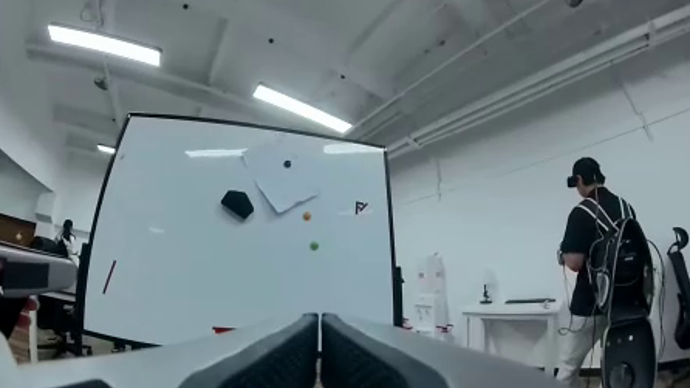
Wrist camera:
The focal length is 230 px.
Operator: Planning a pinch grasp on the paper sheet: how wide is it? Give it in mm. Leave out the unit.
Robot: 248
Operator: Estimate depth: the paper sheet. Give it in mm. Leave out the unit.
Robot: 929
